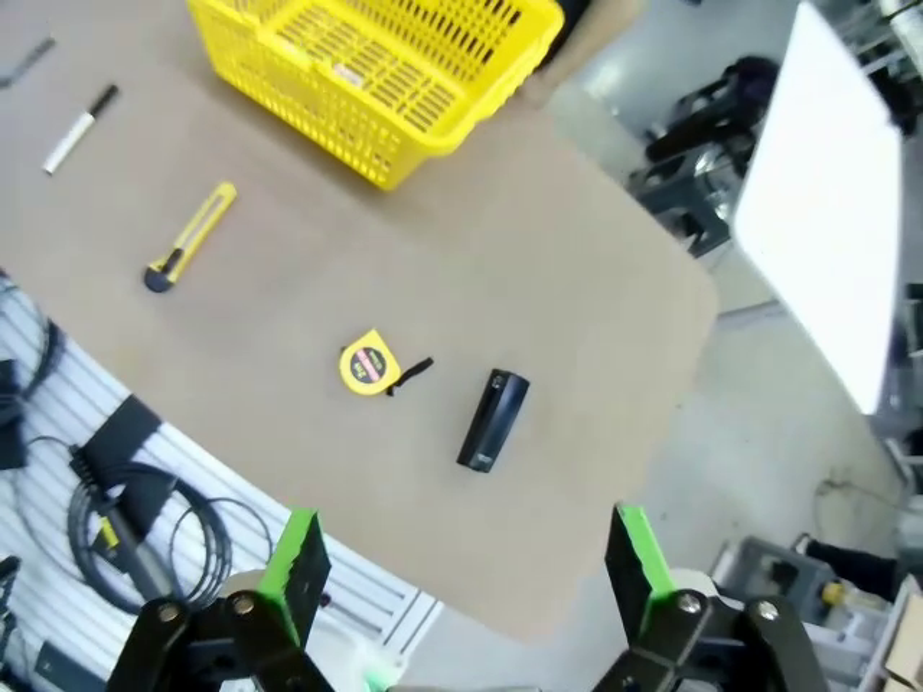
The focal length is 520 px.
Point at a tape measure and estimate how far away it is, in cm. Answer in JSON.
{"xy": [368, 365], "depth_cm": 54.9}
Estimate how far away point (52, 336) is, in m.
0.550
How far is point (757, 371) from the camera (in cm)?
202.8
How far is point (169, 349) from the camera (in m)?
0.497
